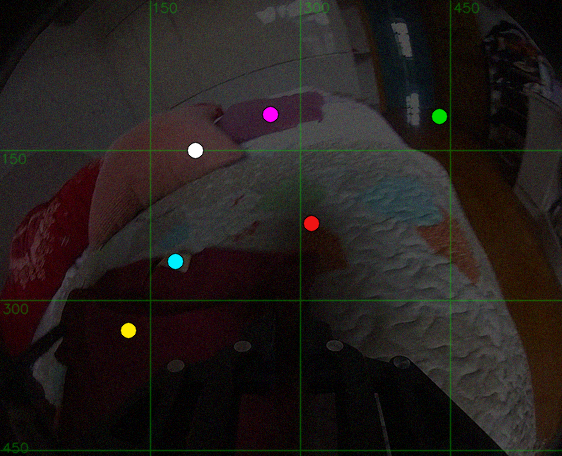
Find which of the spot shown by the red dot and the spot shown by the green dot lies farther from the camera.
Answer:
spot shown by the green dot
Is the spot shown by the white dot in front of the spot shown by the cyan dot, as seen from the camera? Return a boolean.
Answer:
False
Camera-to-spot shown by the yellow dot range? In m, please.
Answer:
0.162
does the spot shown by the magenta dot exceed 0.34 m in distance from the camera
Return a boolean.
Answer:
True
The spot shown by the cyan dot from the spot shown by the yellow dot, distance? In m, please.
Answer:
0.095
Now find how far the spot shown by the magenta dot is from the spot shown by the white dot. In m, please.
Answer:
0.276
